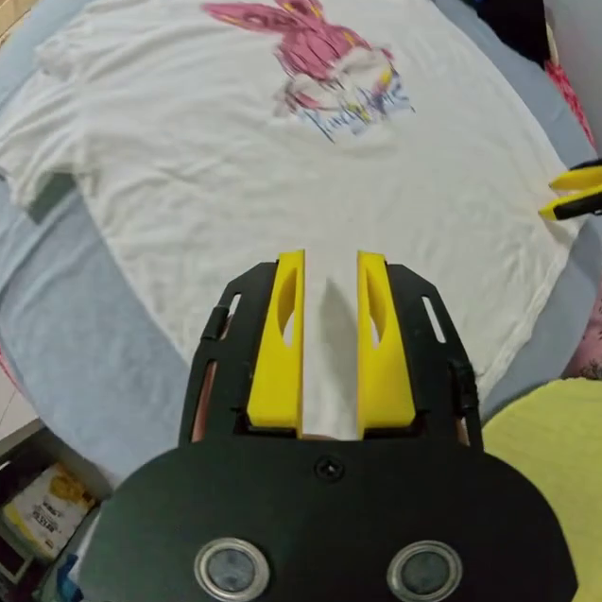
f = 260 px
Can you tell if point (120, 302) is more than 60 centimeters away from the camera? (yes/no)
no

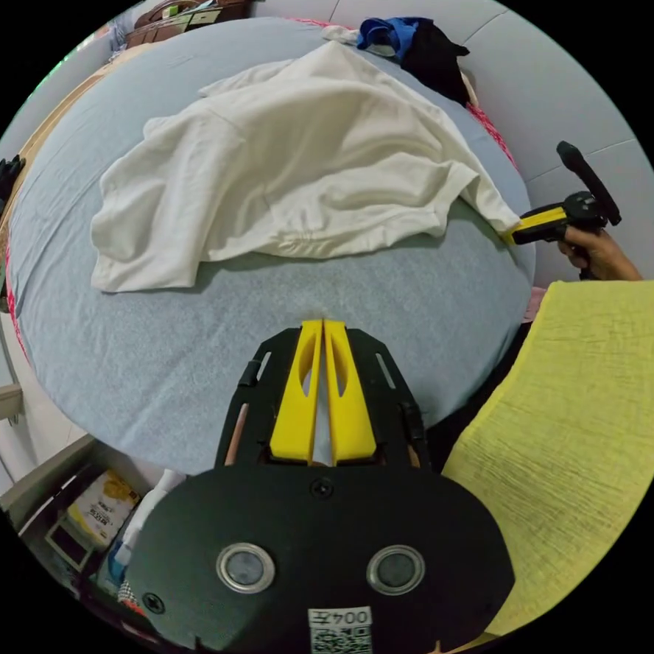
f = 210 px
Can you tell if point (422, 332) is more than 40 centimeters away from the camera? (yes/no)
no

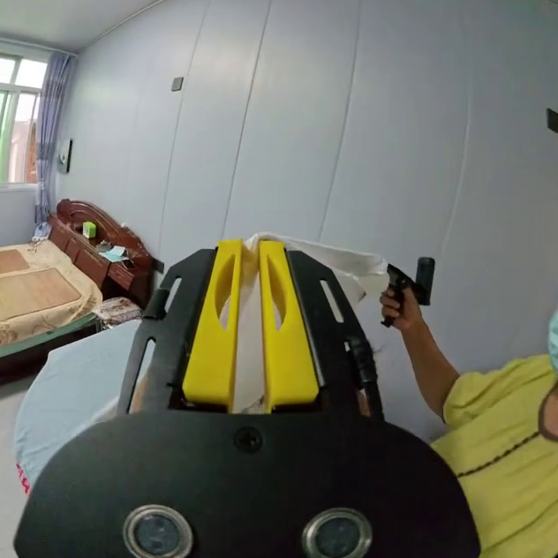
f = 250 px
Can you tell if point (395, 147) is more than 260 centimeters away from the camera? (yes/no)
no

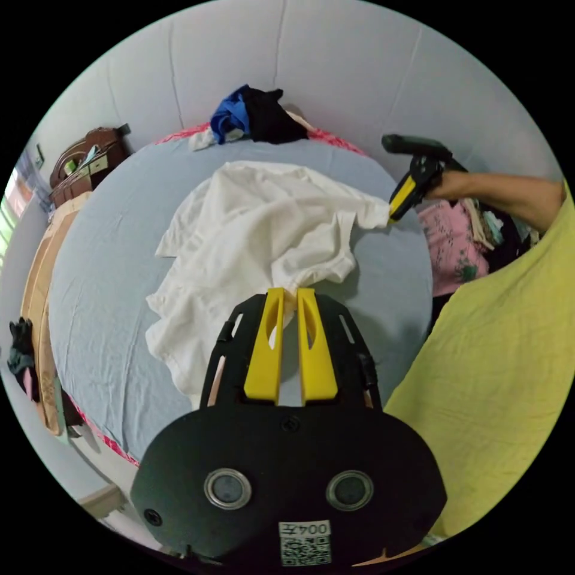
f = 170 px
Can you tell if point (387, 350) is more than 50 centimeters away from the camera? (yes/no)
no

